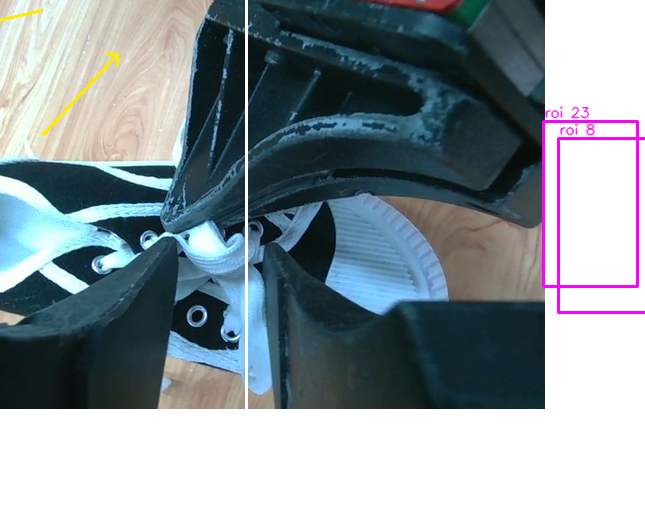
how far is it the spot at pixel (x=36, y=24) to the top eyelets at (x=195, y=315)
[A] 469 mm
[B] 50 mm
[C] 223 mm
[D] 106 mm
C

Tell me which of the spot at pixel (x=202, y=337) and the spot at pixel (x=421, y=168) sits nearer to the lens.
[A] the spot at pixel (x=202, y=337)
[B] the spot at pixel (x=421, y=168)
B

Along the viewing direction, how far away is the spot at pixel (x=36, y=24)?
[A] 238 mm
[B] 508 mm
A

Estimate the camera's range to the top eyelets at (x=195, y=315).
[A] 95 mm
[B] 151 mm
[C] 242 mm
B

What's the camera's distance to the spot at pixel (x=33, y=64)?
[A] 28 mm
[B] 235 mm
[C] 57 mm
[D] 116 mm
B

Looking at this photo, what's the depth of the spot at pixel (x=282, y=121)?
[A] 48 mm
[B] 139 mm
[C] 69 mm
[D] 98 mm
D

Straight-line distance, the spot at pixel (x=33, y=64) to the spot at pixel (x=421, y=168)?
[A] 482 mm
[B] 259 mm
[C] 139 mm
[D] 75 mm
B

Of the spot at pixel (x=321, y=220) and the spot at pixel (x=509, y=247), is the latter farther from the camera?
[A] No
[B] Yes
B

